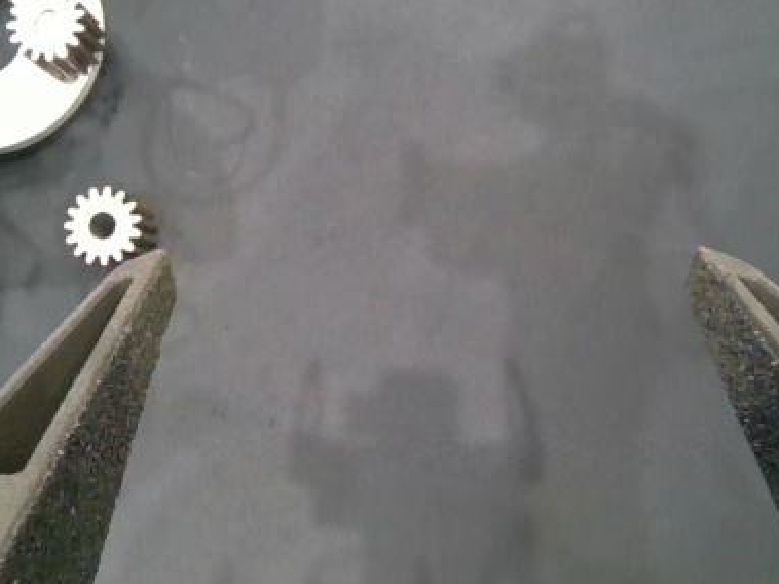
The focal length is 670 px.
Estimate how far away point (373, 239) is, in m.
0.370
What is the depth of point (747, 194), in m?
0.360
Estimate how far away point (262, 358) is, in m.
0.369
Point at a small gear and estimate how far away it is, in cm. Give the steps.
Position in the image: (109, 227)
Edge pixels: (67, 242), (144, 208)
Apparent size = sqrt((144 - 67)^2 + (242 - 208)^2) = 84 px
Physical size: about 4.4 cm
Distance from the camera = focal length * physical size / apparent size = 670 * 4.4 / 84 = 35.1 cm
